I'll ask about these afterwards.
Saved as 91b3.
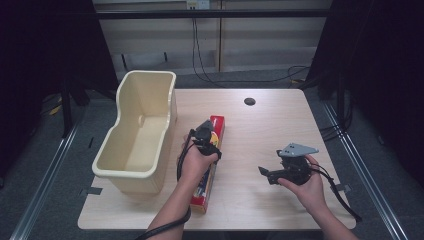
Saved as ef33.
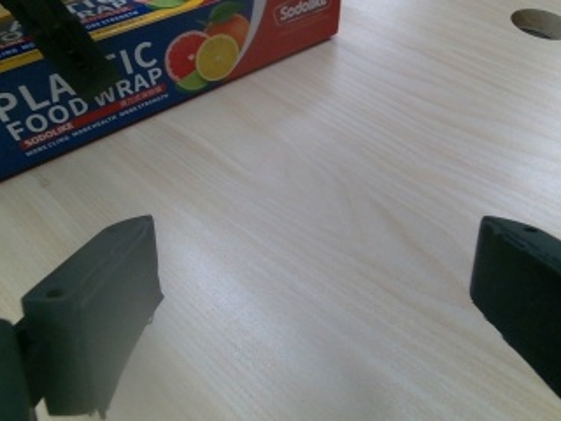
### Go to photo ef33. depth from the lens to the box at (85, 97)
About 7.6 inches.

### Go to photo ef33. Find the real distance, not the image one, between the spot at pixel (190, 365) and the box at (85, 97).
Approximately 5.6 inches.

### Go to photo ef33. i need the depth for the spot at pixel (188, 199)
The depth is 7.9 inches.

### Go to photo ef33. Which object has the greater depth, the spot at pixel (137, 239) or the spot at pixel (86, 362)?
Farther: the spot at pixel (137, 239)

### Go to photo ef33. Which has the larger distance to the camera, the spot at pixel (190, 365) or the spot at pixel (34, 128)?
The spot at pixel (34, 128) is more distant.

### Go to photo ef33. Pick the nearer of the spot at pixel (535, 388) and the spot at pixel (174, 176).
That's the spot at pixel (535, 388).

